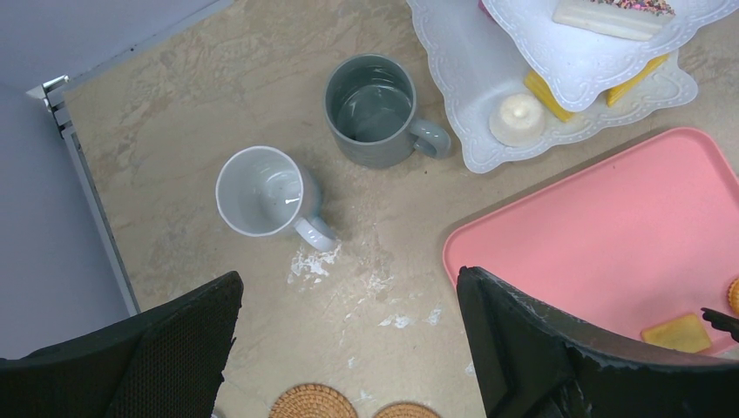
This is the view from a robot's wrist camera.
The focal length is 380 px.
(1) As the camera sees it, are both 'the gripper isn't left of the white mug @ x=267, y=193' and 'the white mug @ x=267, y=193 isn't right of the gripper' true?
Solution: yes
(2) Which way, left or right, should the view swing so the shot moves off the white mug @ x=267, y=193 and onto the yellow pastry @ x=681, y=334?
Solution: right
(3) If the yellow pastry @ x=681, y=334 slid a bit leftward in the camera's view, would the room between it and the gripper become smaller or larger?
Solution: smaller
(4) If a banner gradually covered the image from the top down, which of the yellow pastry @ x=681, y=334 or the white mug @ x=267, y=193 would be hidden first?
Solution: the white mug
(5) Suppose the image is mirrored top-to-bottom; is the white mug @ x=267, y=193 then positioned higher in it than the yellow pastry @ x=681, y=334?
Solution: no
